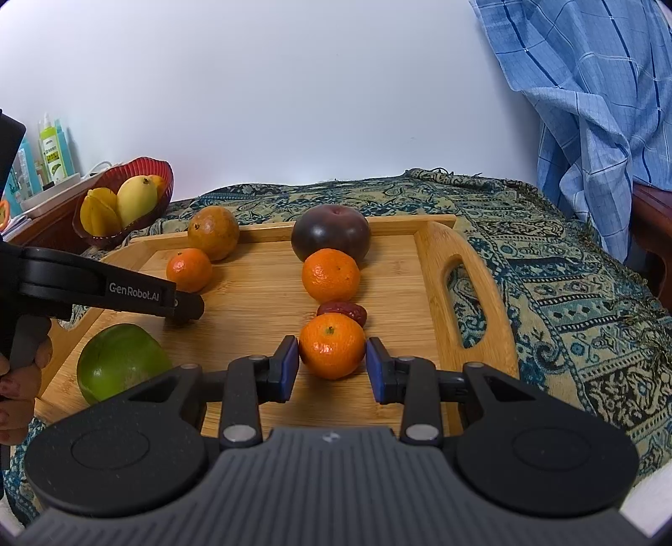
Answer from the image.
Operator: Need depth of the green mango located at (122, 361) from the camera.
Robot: 12.6 cm or so.
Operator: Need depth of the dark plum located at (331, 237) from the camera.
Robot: 23.9 cm or so.
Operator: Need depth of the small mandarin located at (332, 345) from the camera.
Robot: 16.0 cm or so.
